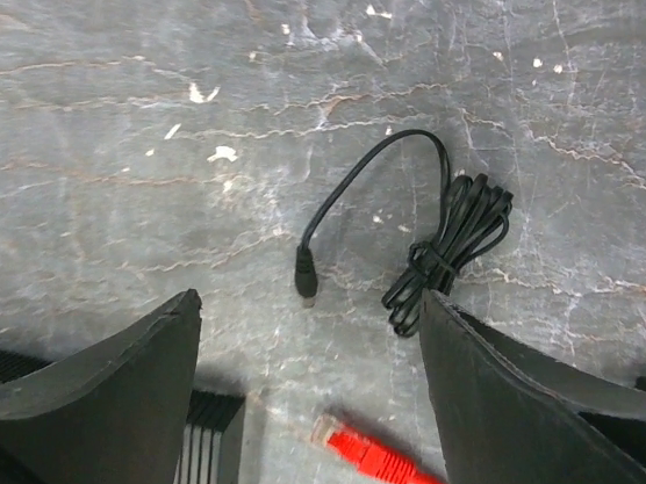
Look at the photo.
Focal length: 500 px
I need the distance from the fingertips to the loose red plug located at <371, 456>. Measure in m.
0.087
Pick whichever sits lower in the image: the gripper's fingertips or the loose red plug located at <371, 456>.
the loose red plug located at <371, 456>
